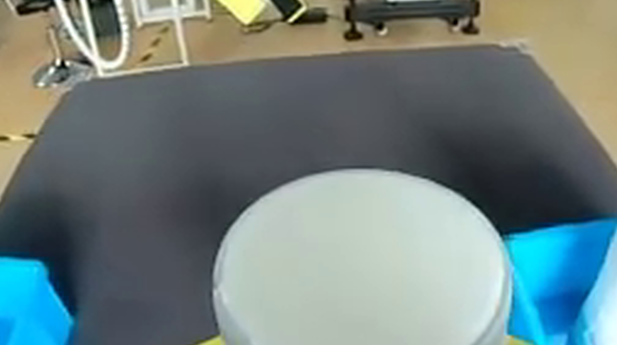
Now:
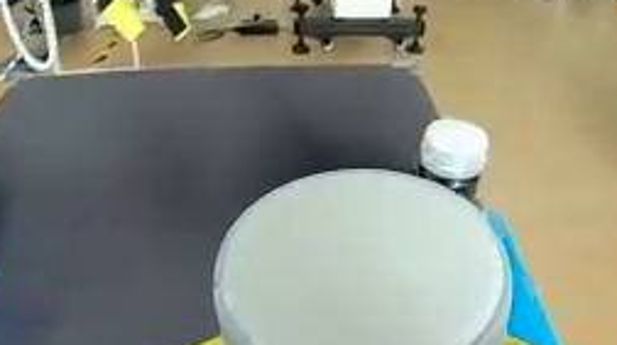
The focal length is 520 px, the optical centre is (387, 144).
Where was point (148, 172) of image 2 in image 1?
[254, 180]
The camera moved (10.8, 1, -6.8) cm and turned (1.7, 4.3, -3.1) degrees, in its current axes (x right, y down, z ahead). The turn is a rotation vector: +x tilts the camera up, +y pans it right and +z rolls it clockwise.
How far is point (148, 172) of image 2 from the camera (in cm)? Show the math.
Match in image 1: (254, 180)
Lens distortion: too large to triangulate
Estimated depth ≈ 56.2 cm
